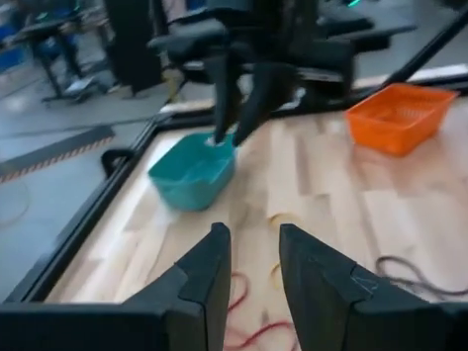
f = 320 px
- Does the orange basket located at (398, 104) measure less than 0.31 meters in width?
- Yep.
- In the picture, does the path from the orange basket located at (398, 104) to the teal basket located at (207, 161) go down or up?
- Down.
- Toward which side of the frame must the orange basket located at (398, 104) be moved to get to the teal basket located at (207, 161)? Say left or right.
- Left.
